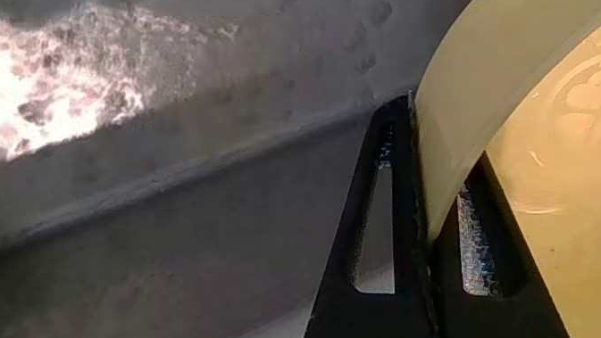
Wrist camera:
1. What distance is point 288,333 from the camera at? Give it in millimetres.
240
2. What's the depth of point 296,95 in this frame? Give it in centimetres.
42.2
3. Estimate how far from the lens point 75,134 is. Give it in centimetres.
38.9
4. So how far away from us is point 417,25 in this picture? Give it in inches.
17.2
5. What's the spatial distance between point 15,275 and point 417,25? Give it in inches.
12.4
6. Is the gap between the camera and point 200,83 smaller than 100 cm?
yes
